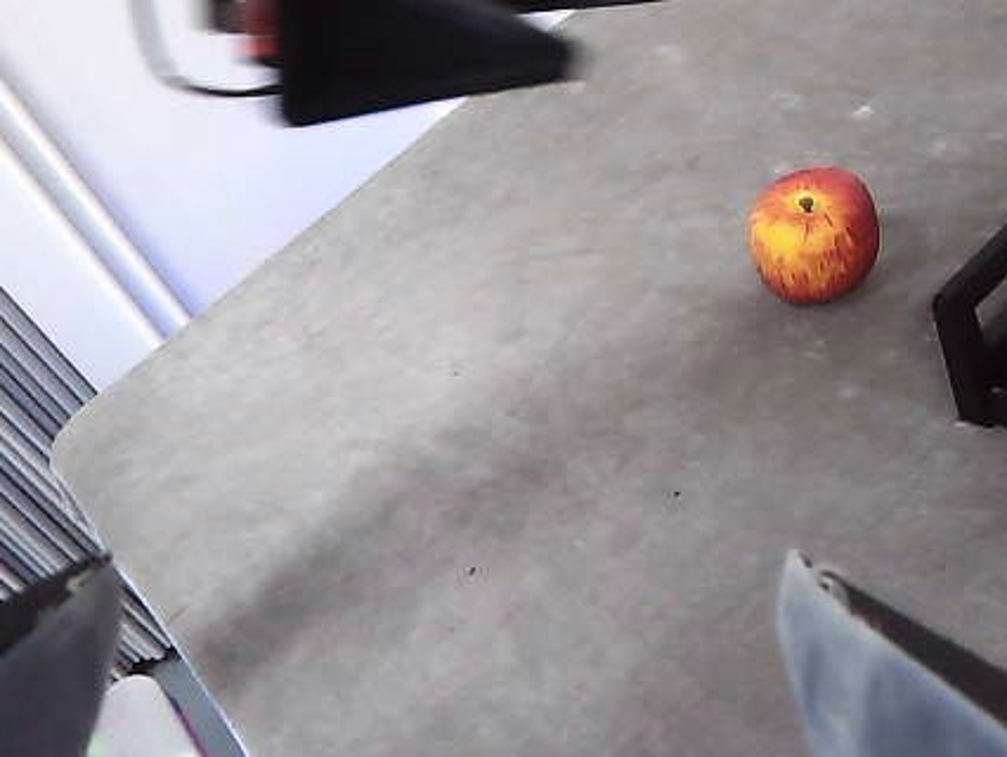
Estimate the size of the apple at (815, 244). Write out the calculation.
Physical span ≈ 7.3 cm
Edges: (806, 171), (822, 300)
Span in pixels = sqrt((822 - 806)^2 + (300 - 171)^2) = 130 px
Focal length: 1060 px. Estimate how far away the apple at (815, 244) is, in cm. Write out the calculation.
Distance from the camera = focal length * physical span / span in pixels = 1060 * 7.3 / 130 = 59.5 cm
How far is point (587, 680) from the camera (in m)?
0.508
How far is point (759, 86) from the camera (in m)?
0.814
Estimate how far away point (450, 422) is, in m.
0.693
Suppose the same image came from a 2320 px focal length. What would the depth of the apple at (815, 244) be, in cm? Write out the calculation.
Distance from the camera = focal length * physical span / span in pixels = 2320 * 7.3 / 130 = 130.3 cm
